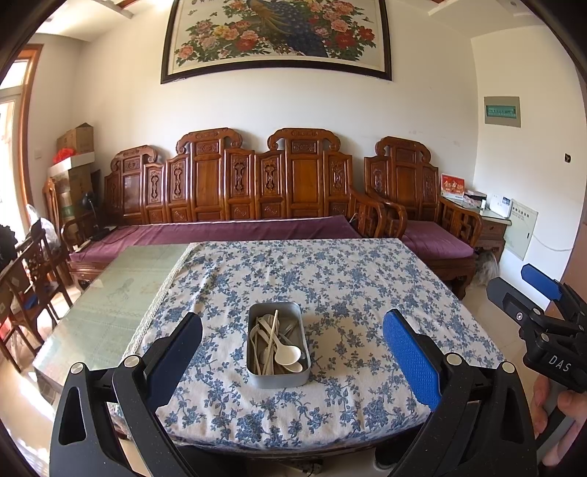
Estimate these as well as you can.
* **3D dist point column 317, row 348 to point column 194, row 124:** 166.6 cm
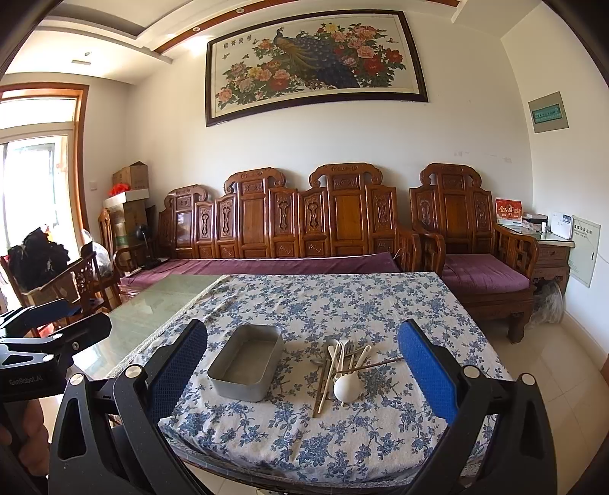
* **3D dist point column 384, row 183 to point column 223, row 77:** 162.4 cm
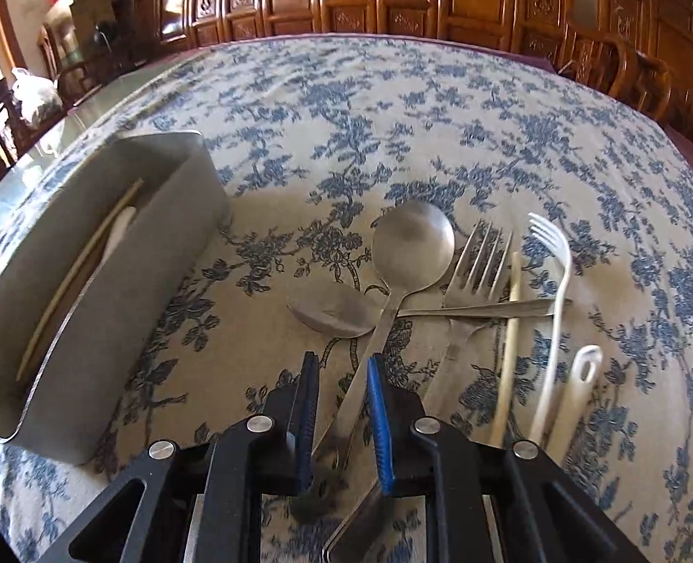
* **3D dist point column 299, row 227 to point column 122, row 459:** 16.3 cm
